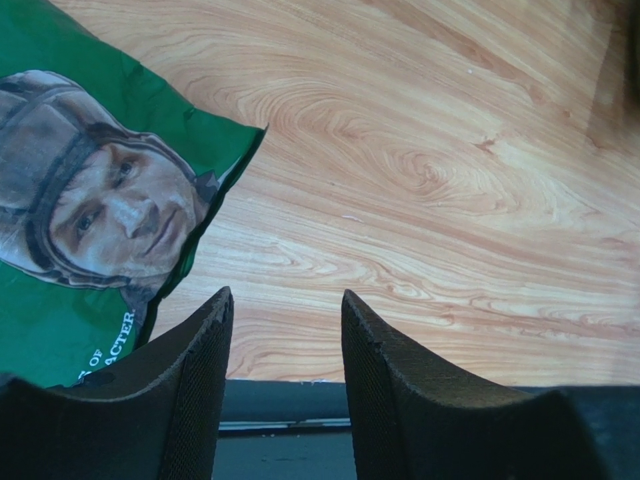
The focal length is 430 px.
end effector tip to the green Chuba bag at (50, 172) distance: 95mm
